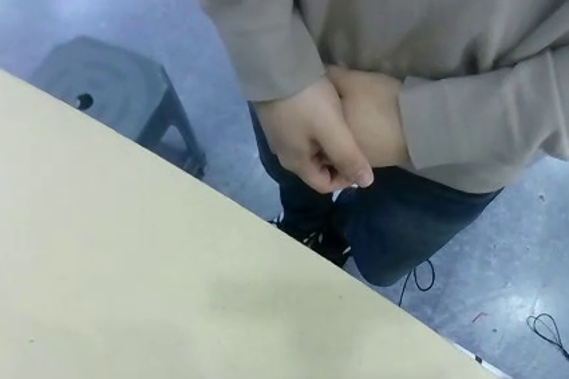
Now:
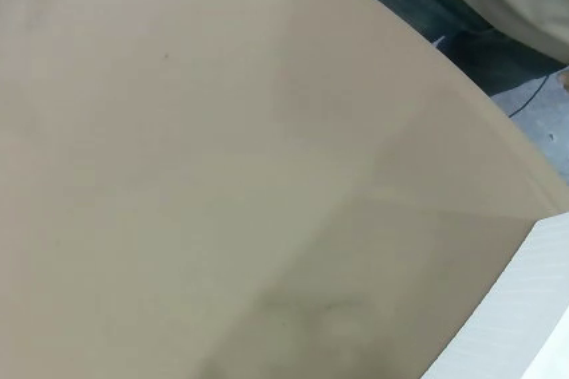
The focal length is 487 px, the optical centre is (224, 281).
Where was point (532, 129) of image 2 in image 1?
[519, 198]
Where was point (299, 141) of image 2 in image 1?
out of view
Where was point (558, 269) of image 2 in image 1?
out of view
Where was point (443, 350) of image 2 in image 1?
out of view
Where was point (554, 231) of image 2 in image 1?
out of view
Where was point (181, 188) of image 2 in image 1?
out of view
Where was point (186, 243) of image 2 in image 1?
out of view
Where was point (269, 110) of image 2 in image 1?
out of view
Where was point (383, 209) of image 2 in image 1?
out of view
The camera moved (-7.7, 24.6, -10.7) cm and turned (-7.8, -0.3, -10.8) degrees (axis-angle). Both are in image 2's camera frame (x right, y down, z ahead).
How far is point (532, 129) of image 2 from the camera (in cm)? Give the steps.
Match in image 1: (519, 198)
Lens distortion: too large to triangulate
Depth ~ 125.5 cm
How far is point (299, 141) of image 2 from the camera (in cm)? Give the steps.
Match in image 1: out of view, so can't triangulate
Depth ~ 39.6 cm
